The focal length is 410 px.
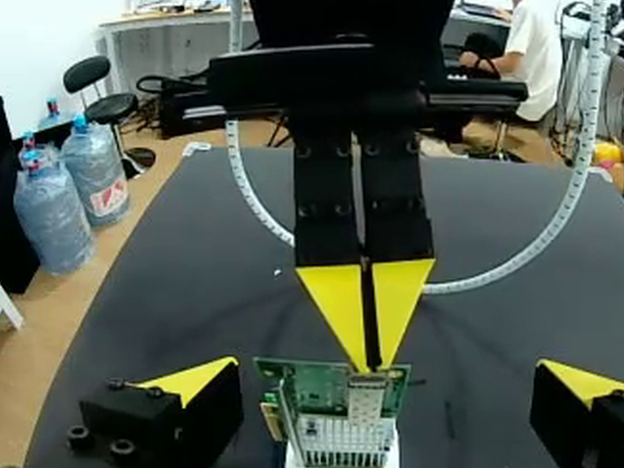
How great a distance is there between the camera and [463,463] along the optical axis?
9.73 inches

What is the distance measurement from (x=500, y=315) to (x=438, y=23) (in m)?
0.306

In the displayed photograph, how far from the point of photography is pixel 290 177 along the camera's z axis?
54.3 cm

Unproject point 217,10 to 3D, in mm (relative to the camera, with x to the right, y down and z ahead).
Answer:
(-593, -1264, 2038)

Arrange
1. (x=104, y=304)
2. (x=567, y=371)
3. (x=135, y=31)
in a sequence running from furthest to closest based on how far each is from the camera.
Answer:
(x=135, y=31)
(x=104, y=304)
(x=567, y=371)

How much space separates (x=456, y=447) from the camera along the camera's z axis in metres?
0.258

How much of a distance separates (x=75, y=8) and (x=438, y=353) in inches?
101.51

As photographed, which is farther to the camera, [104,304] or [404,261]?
[104,304]

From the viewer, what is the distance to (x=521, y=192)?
0.508m

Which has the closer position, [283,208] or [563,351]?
[563,351]

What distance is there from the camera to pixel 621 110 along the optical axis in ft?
5.151

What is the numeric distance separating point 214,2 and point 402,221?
8.462ft

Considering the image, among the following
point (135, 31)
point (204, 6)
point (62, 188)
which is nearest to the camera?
point (62, 188)

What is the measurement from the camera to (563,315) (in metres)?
0.341

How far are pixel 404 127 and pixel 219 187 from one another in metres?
0.422

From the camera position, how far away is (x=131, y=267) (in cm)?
41.9

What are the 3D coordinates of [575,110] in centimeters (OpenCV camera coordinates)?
(162.6, -78.4, 205.8)

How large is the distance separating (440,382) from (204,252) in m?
0.277

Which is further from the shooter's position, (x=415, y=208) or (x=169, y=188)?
(x=169, y=188)

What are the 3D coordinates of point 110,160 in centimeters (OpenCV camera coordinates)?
(-88.7, -30.3, 158.1)

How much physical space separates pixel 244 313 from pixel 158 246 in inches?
5.85

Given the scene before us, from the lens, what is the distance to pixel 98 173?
5.064ft

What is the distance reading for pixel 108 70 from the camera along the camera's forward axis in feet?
6.277
